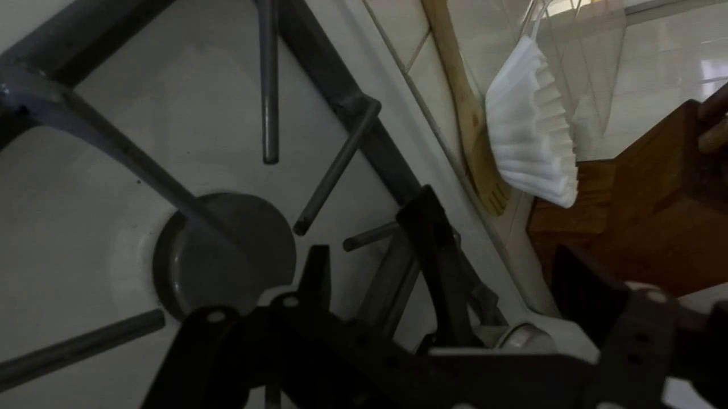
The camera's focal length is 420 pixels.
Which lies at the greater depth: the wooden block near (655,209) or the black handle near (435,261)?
Probably the wooden block.
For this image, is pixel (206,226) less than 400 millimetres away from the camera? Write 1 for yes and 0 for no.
1
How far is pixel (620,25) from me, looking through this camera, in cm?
Its depth is about 82.2 centimetres.
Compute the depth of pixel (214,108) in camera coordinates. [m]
I'd estimate 0.198 metres.
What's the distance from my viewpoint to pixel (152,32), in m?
Somewhere near 0.174 metres.
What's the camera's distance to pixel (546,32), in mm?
Roughly 511 millimetres from the viewpoint.
